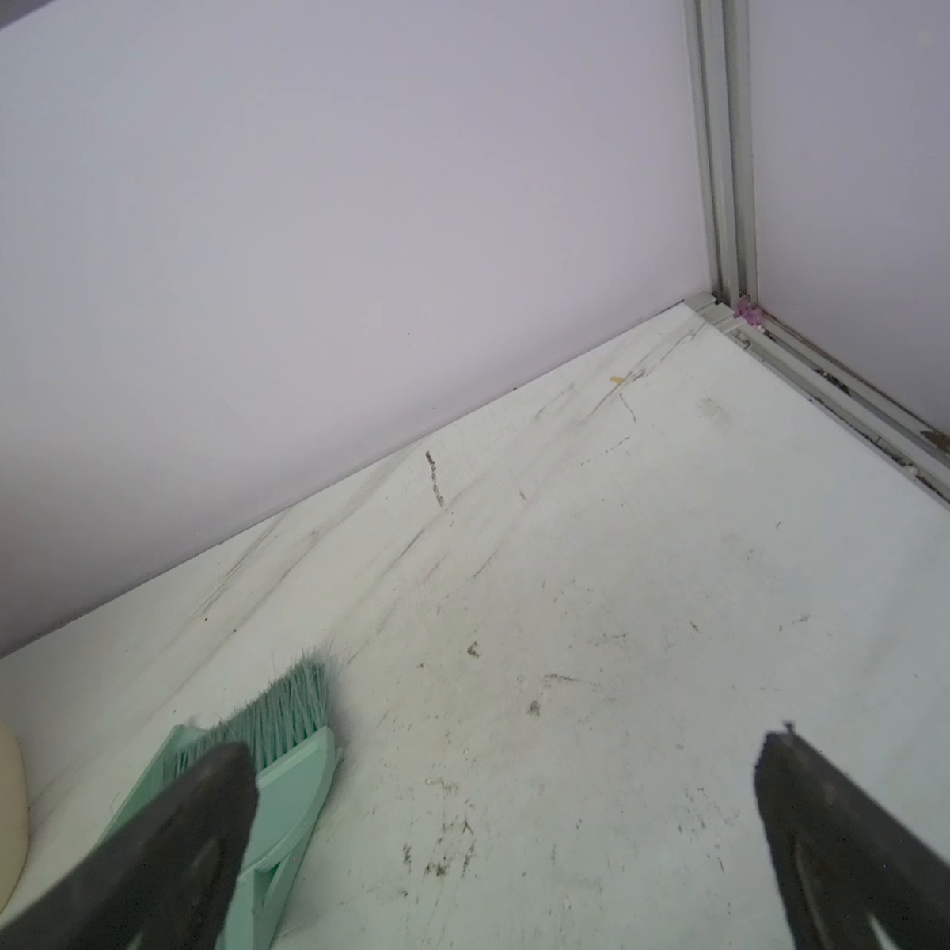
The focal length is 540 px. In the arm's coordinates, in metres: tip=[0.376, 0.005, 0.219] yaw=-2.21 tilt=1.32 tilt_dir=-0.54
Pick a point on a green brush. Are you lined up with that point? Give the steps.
Green brush: at (283, 715)
Where the gripper would land, going straight down: (669, 949)
Offset right in the image ≈ -0.215 m
Offset up in the image ≈ 0.117 m
Image right, in the arm's axes = (cos(yaw), sin(yaw)) = (cos(-2.21), sin(-2.21)) = (-0.597, -0.803)
Image up, in the arm's axes = (-sin(yaw), cos(yaw)) = (0.803, -0.597)
Move = offset right × image right + offset up × image up = -0.215 × (-0.597, -0.803) + 0.117 × (0.803, -0.597) = (0.222, 0.103) m
New position = tip + move = (0.376, 0.005) + (0.222, 0.103) = (0.598, 0.108) m
Length of the move = √(0.222² + 0.103²) = 0.245 m
Lined up (within 0.02 m)? 0.245 ≥ 0.02, so no
